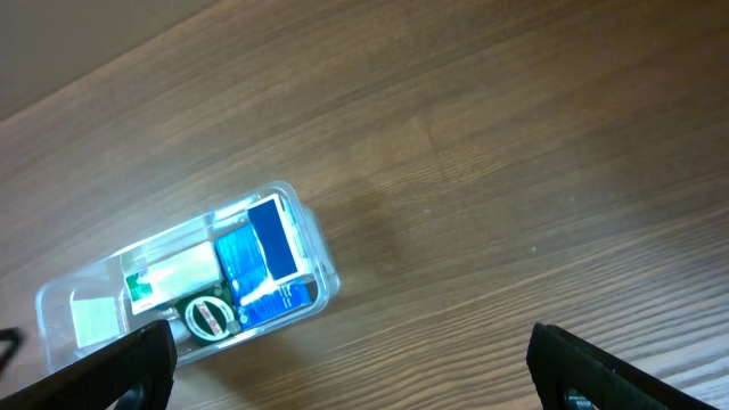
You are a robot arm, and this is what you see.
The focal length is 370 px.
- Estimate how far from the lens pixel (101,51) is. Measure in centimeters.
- 53.9 centimeters.
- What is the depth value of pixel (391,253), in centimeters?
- Roughly 42.5 centimeters from the viewpoint.
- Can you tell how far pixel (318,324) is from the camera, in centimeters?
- Around 42.9 centimeters.
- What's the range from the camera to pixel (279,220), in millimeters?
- Around 338 millimeters.
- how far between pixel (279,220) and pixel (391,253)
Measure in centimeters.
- Roughly 14.6 centimeters in a straight line.
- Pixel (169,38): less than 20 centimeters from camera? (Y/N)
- N
